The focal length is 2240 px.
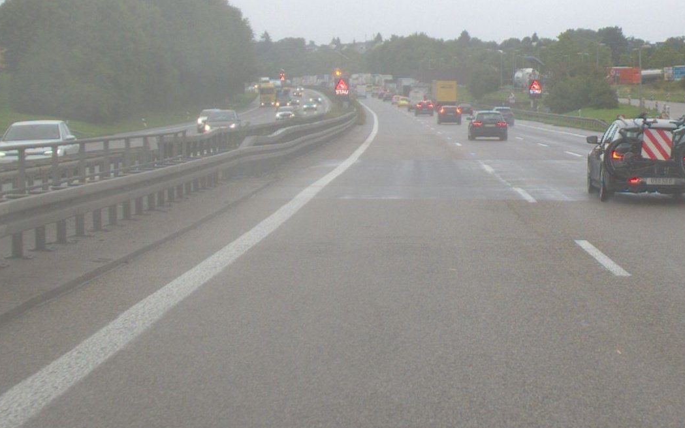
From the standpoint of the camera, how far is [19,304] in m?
16.8

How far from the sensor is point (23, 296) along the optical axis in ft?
57.4

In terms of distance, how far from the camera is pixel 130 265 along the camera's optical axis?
21.6 m

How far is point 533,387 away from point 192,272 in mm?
9042

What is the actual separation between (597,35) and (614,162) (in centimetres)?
451

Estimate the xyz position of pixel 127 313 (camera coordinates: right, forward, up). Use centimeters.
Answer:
(-161, 1692, -74)

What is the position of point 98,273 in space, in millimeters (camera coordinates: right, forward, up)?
(-2155, 19970, -525)

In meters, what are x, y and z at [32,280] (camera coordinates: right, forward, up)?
(-2.58, 18.82, -0.55)

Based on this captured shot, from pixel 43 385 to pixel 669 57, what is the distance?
81.1ft

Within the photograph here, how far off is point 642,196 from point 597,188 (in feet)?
2.44

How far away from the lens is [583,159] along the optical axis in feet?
119

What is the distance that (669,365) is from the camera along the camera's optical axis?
1361 centimetres

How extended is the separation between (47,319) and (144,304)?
130 cm

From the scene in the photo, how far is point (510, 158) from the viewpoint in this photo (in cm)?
3628

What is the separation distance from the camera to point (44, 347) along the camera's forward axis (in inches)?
579

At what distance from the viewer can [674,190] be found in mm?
37612

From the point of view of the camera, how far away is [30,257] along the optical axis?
71.7 ft
